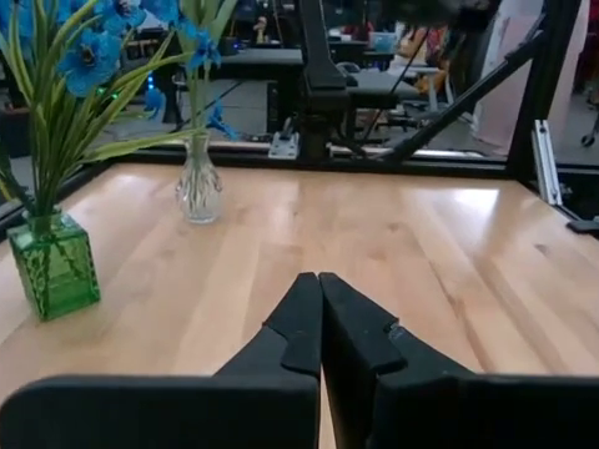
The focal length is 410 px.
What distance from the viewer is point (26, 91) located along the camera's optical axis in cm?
25.6

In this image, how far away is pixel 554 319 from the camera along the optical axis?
379mm

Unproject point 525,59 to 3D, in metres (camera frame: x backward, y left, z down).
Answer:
(-0.664, -0.364, -0.266)

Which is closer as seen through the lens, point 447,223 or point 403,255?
point 403,255

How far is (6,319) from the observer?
341mm

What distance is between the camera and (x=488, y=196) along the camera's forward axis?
67.9 centimetres

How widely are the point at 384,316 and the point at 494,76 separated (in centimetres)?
72.3

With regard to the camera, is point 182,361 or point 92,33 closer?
point 92,33

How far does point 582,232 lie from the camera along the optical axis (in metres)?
0.561

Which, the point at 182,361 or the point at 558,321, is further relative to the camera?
the point at 558,321

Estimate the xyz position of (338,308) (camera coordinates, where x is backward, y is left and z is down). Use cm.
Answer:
(-8.2, -0.8, 1.7)

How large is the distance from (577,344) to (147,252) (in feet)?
1.413

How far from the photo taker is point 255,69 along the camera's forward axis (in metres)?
1.338

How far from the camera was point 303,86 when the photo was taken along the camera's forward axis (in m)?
0.682

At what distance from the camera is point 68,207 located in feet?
1.884

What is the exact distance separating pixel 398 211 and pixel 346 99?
0.219 m

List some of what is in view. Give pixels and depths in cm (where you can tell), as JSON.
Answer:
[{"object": "green vase", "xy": [54, 263], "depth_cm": 33.9}, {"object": "clear vase", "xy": [199, 191]}]

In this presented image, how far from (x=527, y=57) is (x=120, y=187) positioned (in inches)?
27.40
